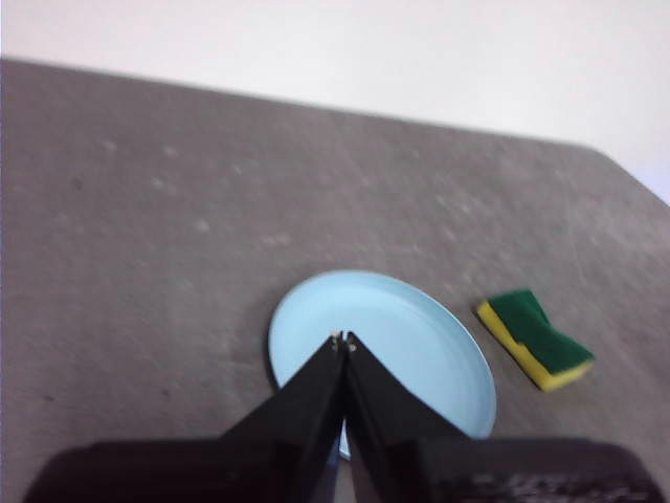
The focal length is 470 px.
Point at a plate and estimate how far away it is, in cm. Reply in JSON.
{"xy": [419, 347], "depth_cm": 44.6}
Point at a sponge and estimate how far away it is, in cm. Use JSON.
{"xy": [534, 337], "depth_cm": 46.7}
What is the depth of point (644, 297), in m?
0.66
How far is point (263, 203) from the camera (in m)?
0.55
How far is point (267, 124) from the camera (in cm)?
70.0
